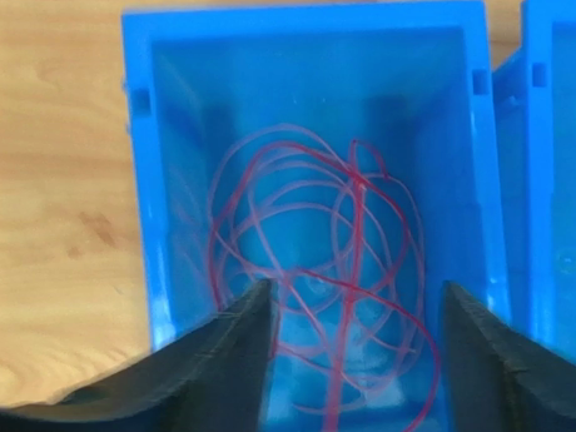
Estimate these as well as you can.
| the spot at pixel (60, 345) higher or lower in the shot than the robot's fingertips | lower |
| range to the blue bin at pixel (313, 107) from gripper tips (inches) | 8.1 |
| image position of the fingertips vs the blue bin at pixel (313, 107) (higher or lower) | lower |
